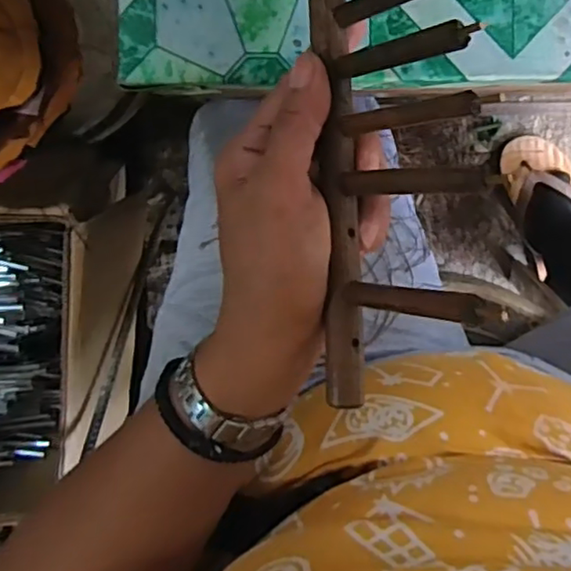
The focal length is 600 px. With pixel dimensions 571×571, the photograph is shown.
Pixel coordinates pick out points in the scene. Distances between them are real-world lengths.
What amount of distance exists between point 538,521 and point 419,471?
5.4 cm

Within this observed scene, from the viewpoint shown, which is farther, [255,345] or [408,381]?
[408,381]

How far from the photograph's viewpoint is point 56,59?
1.440ft

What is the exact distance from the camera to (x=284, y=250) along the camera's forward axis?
237mm

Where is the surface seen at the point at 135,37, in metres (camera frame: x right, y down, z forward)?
(-0.077, -0.126, 0.284)

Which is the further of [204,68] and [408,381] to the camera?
[408,381]

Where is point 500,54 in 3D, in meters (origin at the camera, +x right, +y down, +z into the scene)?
(0.106, -0.115, 0.284)

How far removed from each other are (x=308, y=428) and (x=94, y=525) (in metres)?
0.121

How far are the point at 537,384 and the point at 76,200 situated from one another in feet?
1.407

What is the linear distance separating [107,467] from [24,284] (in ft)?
1.285

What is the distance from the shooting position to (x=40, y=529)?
32.0 centimetres

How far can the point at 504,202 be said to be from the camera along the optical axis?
35.63 inches

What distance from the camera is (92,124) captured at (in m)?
0.689

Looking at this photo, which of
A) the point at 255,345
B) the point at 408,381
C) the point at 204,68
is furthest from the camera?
the point at 408,381

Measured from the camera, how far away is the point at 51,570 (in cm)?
31.1

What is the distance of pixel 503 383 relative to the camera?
0.376m

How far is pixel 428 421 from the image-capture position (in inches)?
14.00

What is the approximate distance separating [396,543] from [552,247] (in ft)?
2.368

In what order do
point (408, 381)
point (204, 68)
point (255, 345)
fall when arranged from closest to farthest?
1. point (255, 345)
2. point (204, 68)
3. point (408, 381)

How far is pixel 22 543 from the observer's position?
32.3 cm

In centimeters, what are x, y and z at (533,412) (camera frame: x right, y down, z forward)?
(13.7, 6.5, 36.4)

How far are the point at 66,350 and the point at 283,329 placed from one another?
0.387 m
